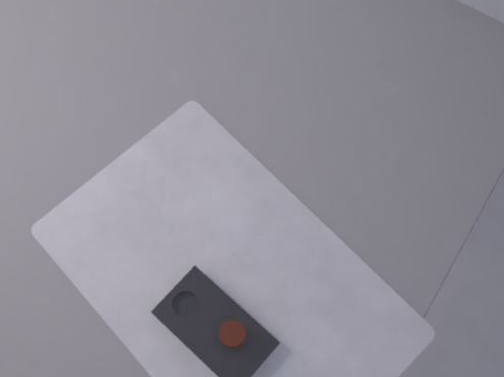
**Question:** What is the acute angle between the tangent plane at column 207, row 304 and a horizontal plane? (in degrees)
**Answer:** 0 deg

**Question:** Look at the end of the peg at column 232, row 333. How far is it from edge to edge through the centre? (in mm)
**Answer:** 28 mm

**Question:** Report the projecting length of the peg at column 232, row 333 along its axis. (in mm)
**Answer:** 18 mm

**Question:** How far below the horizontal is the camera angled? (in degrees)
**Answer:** 68 deg

